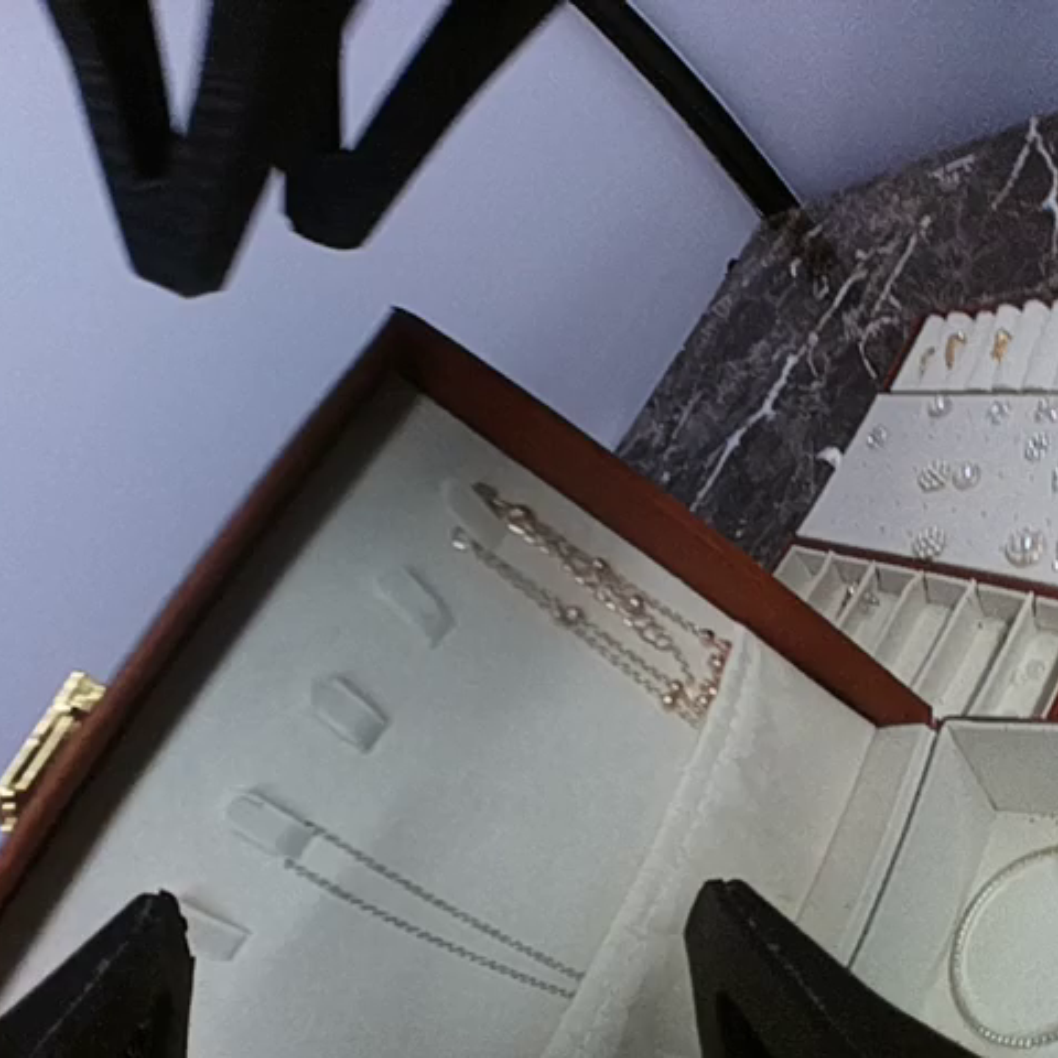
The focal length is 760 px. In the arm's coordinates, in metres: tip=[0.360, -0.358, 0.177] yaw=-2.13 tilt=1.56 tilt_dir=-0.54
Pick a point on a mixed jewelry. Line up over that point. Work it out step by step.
Mixed jewelry: pixel (1021, 545)
Where the gripper would land: below the picture
Error right in the picture ≈ 0.136 m
Error up in the picture ≈ 0.122 m
Picture right, in the arm's axes = (cos(yaw), sin(yaw)) = (cos(-2.13), sin(-2.13)) = (-0.531, -0.848)
Picture up, in the arm's axes = (-sin(yaw), cos(yaw)) = (0.848, -0.531)
Move = error right * picture right + error up * picture up = 0.136 * (-0.531, -0.848) + 0.122 * (0.848, -0.531) = (0.031, -0.180) m
Target = tip + move = (0.360, -0.358) + (0.031, -0.180) = (0.391, -0.538) m
Distance to move = sqrt(0.031^2 + (-0.180)^2) = 0.183 m
Lined up to begin with (within 0.02 m)? 0.183 >= 0.02, so no
